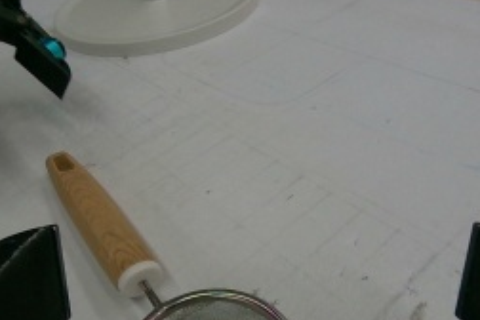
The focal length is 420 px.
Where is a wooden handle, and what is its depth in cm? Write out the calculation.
Pixel: (122, 254)
Endpoints: (81, 234), (119, 208)
Apparent size = sqrt((119 - 81)^2 + (234 - 208)^2) = 46 px
Physical size: about 2.1 cm
Depth = focal length * physical size / apparent size = 420 * 2.1 / 46 = 19.2 cm
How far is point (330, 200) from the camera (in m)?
0.207
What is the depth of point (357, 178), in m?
0.216
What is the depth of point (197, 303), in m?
0.172
